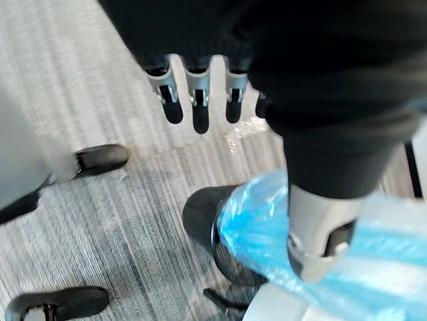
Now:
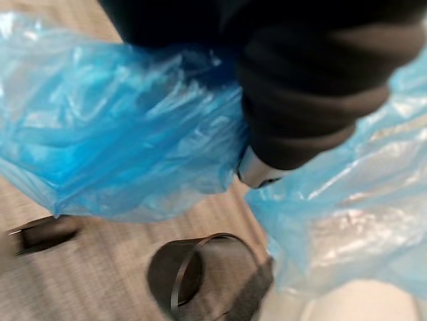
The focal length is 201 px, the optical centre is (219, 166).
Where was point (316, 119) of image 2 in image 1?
on the gripper
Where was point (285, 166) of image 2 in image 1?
on the gripper
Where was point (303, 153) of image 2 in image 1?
on the gripper
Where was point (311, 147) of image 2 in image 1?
on the gripper
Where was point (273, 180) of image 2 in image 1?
on the gripper
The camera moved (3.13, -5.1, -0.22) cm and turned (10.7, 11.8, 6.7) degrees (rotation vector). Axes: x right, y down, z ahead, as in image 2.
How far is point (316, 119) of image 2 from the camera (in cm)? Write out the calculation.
Same point in image 1: it moves with the camera, so can't triangulate
Estimated depth ~ 4.9 cm
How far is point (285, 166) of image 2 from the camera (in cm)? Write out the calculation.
Same point in image 1: it moves with the camera, so can't triangulate
Estimated depth ~ 7.0 cm
